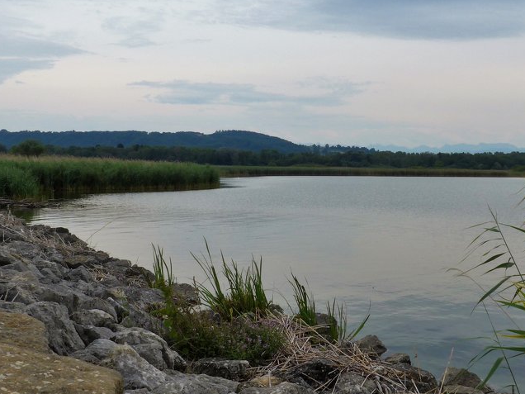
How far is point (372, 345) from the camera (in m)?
7.32
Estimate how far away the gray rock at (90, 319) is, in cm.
489.1
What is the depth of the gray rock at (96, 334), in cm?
448.8
